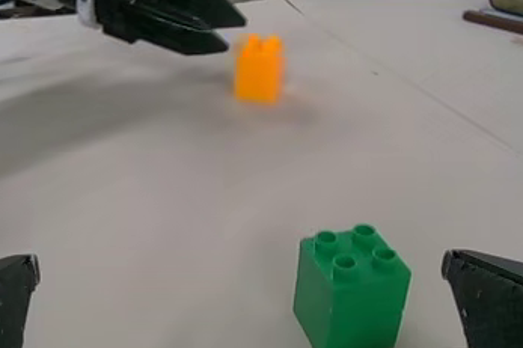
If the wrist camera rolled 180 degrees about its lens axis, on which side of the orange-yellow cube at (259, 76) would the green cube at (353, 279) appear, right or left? left
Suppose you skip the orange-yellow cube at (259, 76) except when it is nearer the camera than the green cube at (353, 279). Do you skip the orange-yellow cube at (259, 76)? yes
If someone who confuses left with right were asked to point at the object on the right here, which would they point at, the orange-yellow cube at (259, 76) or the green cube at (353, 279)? the orange-yellow cube
